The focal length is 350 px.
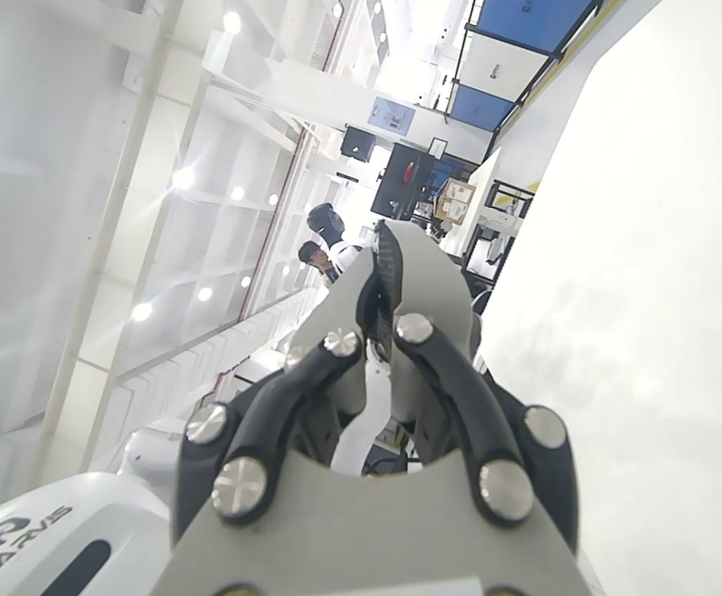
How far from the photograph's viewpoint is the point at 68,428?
3756 millimetres

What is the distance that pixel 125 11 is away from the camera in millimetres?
2603

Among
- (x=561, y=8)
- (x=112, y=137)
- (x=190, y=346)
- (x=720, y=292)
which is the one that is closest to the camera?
(x=720, y=292)

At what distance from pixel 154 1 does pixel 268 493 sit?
408.7cm

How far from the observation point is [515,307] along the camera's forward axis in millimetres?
555

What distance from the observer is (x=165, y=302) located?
431.4 cm

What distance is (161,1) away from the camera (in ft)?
9.255

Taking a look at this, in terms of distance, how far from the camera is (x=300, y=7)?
380.4 centimetres

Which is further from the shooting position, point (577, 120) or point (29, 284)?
point (29, 284)

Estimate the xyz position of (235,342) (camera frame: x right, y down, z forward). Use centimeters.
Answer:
(-174.3, 56.9, 534.8)

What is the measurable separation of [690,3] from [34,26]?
3.454m

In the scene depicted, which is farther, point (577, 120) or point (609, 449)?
point (577, 120)

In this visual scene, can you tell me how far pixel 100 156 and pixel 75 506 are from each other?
352.3 centimetres

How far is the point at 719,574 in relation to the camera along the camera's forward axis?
166mm

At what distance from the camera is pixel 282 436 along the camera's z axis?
0.242 feet

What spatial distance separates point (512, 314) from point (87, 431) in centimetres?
435.1

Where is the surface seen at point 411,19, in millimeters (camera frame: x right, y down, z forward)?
(751, -4213, 4461)

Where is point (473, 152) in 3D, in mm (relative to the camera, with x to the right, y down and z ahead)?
(1560, -2003, 4249)

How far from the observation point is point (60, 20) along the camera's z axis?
232.0 cm

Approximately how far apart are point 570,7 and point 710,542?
3637 mm

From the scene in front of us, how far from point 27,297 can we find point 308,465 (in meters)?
3.977

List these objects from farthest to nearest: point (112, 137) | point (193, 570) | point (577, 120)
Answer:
point (112, 137), point (577, 120), point (193, 570)

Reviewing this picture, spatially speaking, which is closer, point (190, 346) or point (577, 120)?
point (577, 120)
